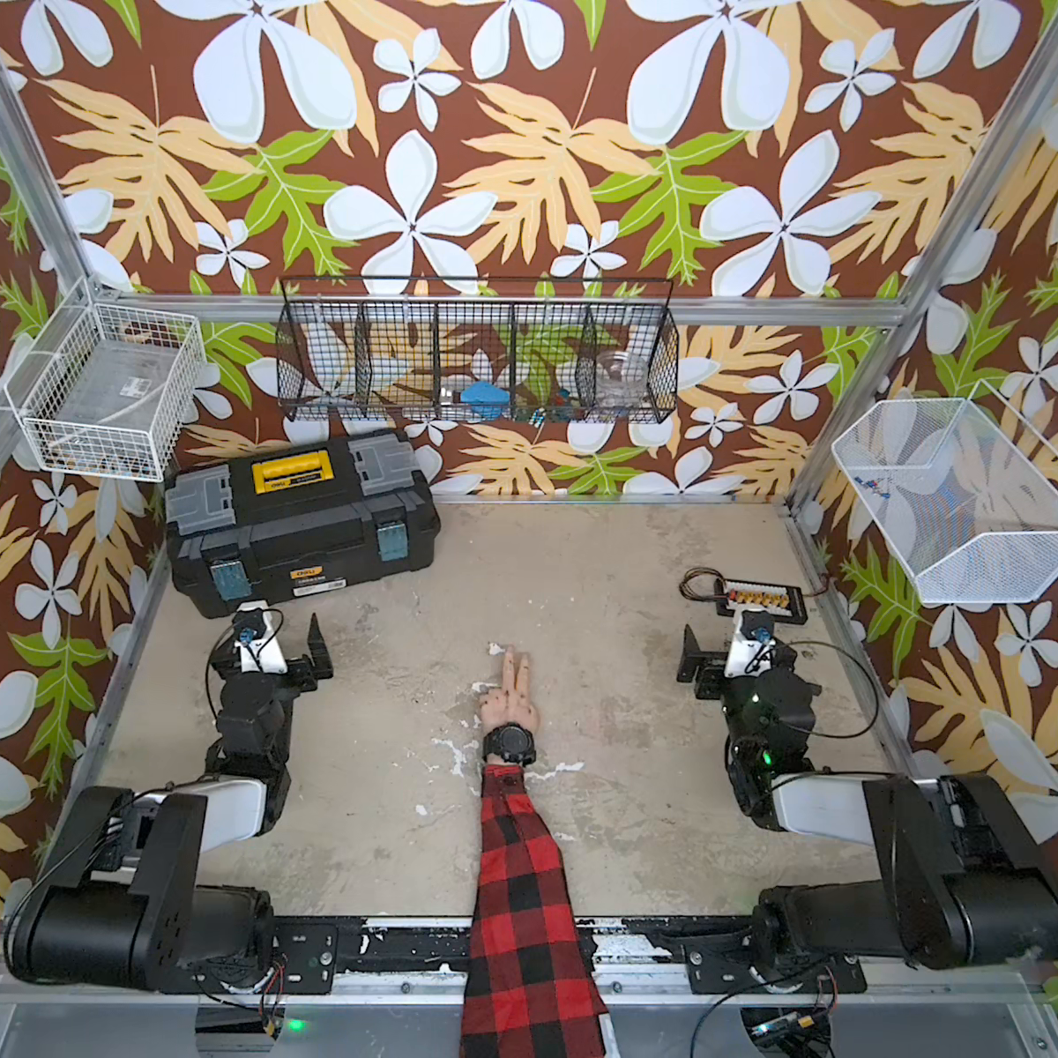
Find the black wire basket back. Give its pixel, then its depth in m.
(376, 346), 0.998 m
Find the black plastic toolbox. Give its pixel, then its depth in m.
(301, 521), 0.968 m
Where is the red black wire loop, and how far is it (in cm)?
(719, 593), 108.1 cm
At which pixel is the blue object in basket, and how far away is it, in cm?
(488, 402), 95.1 cm
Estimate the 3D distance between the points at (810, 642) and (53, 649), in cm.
113.3
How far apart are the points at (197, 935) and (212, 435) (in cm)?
85.2
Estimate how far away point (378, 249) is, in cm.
90.3
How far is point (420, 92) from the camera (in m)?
0.751
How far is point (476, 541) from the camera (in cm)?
117.4
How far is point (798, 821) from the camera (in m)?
0.639
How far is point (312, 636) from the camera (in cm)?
82.4
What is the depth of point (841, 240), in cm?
89.5
